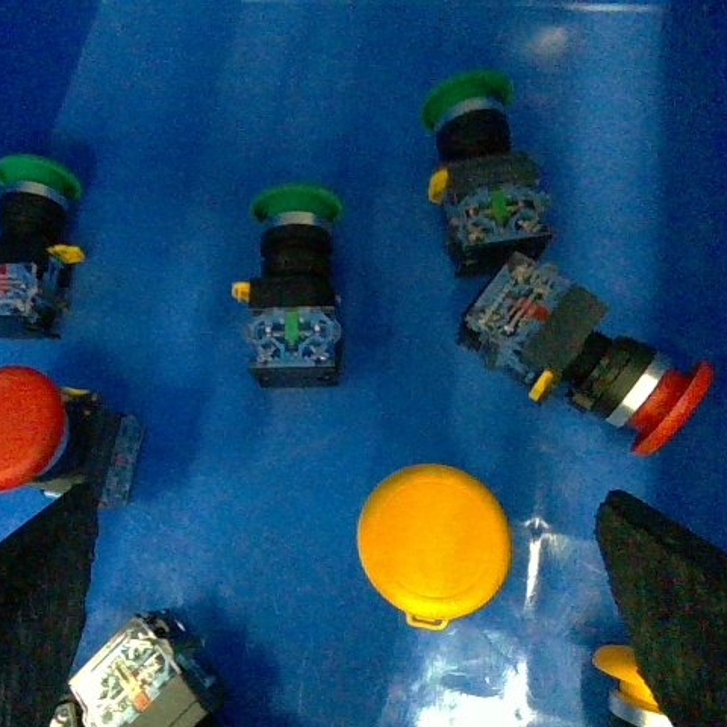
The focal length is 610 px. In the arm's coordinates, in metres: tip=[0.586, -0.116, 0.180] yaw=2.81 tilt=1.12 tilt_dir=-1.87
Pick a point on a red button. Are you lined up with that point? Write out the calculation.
Red button: pixel (3, 427)
Spot straight below the gripper: (325, 640)
Error right in the image ~ -0.091 m
Error up in the image ~ 0.044 m
Image right, in the arm's axes = (cos(yaw), sin(yaw)) = (cos(2.81), sin(2.81)) = (-0.946, 0.326)
Image up, in the arm's axes = (-sin(yaw), cos(yaw)) = (-0.326, -0.946)
Move = error right * image right + error up * image up = -0.091 * (-0.946, 0.326) + 0.044 * (-0.326, -0.946) = (0.072, -0.071) m
New position = tip + move = (0.586, -0.116) + (0.072, -0.071) = (0.658, -0.187) m
Length of the move = sqrt(0.072**2 + (-0.071)**2) = 0.101 m
Lined up (within 0.02 m)? 0.101 >= 0.02, so no
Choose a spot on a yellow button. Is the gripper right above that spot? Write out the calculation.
Yellow button: pixel (433, 539)
Spot straight below the gripper: (325, 640)
Error right in the image ~ 0.025 m
Error up in the image ~ 0.008 m
Image right, in the arm's axes = (cos(yaw), sin(yaw)) = (cos(2.81), sin(2.81)) = (-0.946, 0.326)
Image up, in the arm's axes = (-sin(yaw), cos(yaw)) = (-0.326, -0.946)
Move = error right * image right + error up * image up = 0.025 * (-0.946, 0.326) + 0.008 * (-0.326, -0.946) = (-0.026, 0.001) m
New position = tip + move = (0.586, -0.116) + (-0.026, 0.001) = (0.560, -0.115) m
Length of the move = sqrt((-0.026)**2 + 0.001**2) = 0.026 m
Lined up (within 0.02 m)? 0.026 >= 0.02, so no
